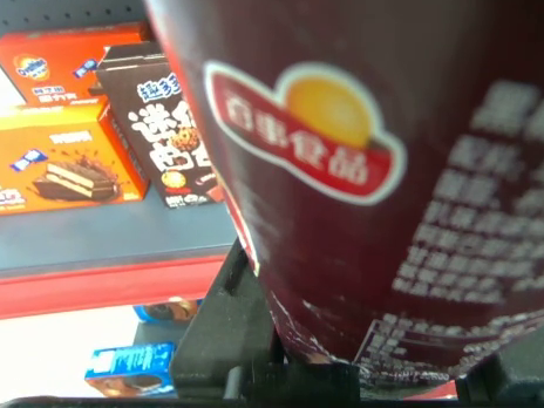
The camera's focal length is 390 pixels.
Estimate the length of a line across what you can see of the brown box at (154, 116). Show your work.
Actual size ≈ 14.7 cm
Edges: (120, 45), (197, 204)
Size in pixels = √((197 − 120)² + (204 − 45)²) = 177 px
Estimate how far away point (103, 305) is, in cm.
35.4
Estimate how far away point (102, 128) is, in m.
0.33
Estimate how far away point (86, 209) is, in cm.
38.8
